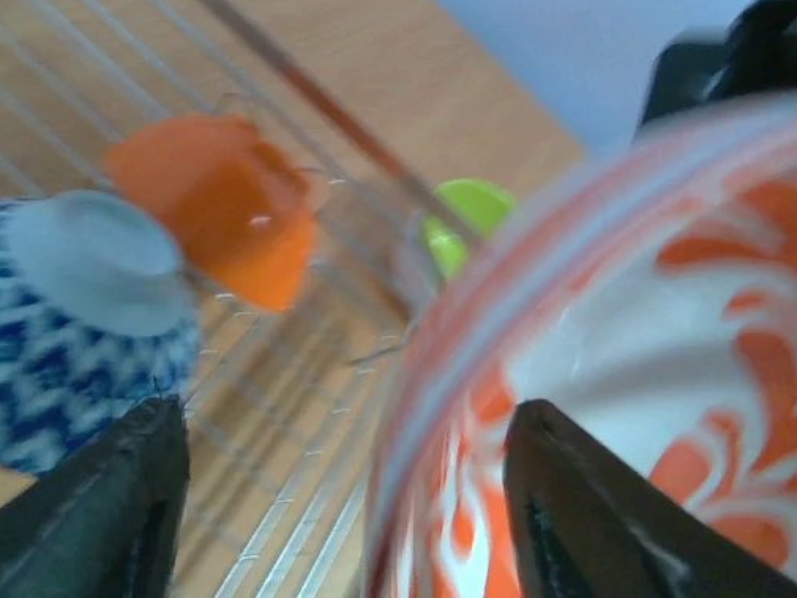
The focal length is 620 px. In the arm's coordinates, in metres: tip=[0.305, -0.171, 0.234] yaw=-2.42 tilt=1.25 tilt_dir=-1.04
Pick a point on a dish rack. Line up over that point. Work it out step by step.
Dish rack: at (7, 49)
Where the gripper would land: (344, 433)
Offset right in the picture ~ -0.129 m
Offset up in the picture ~ 0.294 m
Picture right, in the arm's axes = (cos(yaw), sin(yaw)) = (cos(-2.42), sin(-2.42)) = (-0.751, -0.661)
Picture up, in the arm's axes = (-sin(yaw), cos(yaw)) = (0.661, -0.751)
Move = offset right * picture right + offset up * picture up = -0.129 * (-0.751, -0.661) + 0.294 * (0.661, -0.751) = (0.291, -0.136) m
Goal = tip + move = (0.305, -0.171) + (0.291, -0.136) = (0.596, -0.307) m
Distance to move = sqrt(0.291**2 + (-0.136)**2) = 0.321 m
Lined up before moving (within 0.02 m)? 0.321 >= 0.02, so no
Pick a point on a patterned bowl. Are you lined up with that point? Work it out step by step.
Patterned bowl: at (27, 321)
Where the gripper would land: (344, 433)
Offset right in the picture ~ -0.052 m
Offset up in the picture ~ 0.059 m
Picture right, in the arm's axes = (cos(yaw), sin(yaw)) = (cos(-2.42), sin(-2.42)) = (-0.751, -0.661)
Picture up, in the arm's axes = (-sin(yaw), cos(yaw)) = (0.661, -0.751)
Move = offset right * picture right + offset up * picture up = -0.052 * (-0.751, -0.661) + 0.059 * (0.661, -0.751) = (0.078, -0.010) m
Goal = tip + move = (0.305, -0.171) + (0.078, -0.010) = (0.383, -0.181) m
Distance to move = sqrt(0.078**2 + (-0.010)**2) = 0.079 m
Lined up (within 0.02 m)? 0.079 >= 0.02, so no
